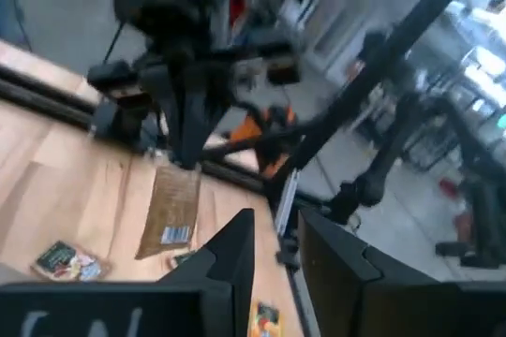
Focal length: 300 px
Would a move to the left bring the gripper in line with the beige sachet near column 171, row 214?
Yep
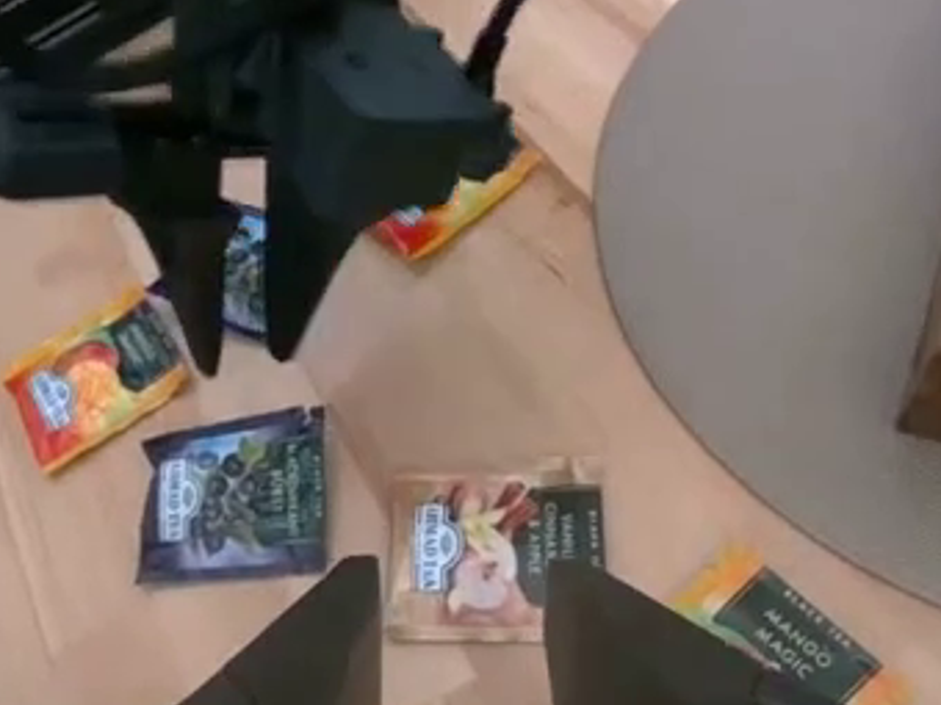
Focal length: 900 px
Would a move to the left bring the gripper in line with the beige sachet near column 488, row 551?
Nope
